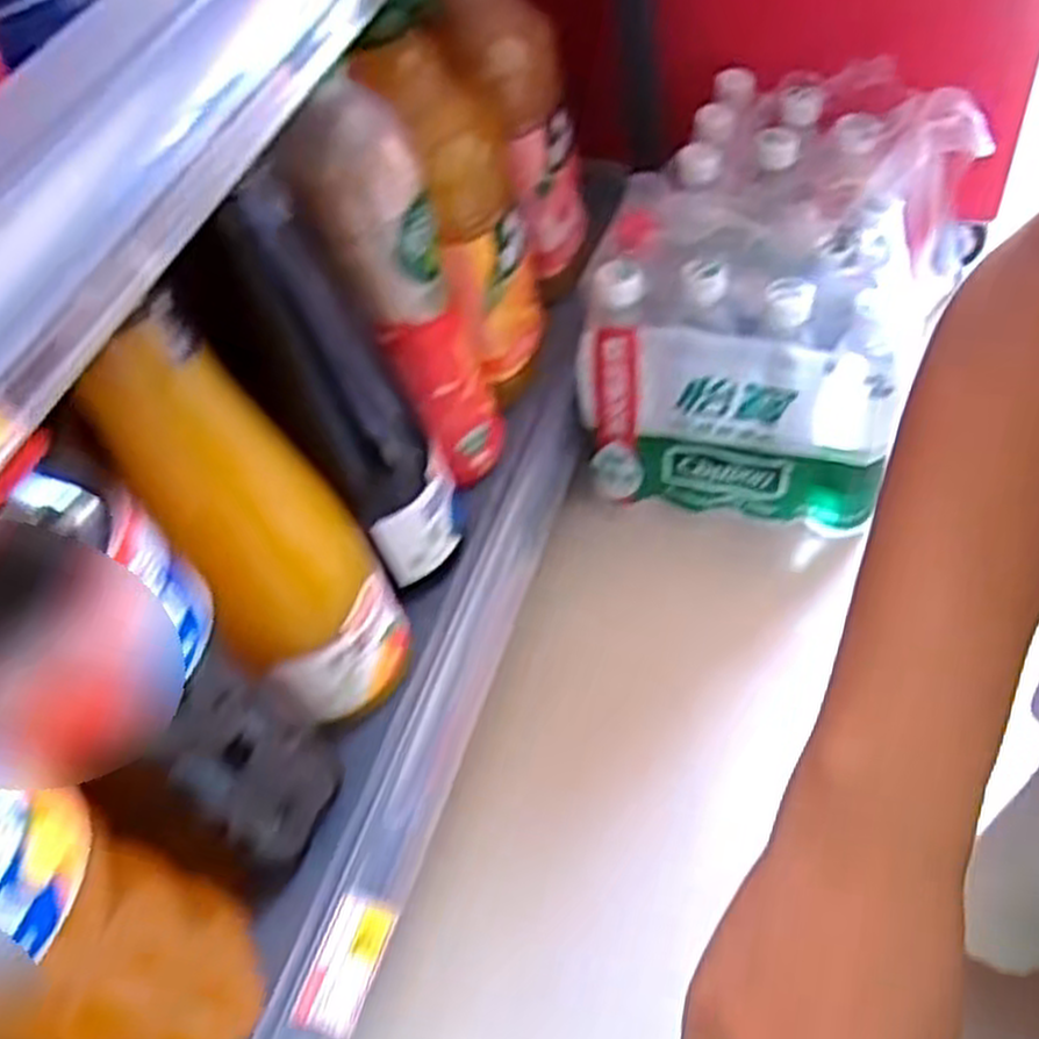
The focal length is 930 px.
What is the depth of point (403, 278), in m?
0.564
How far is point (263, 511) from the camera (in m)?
0.458
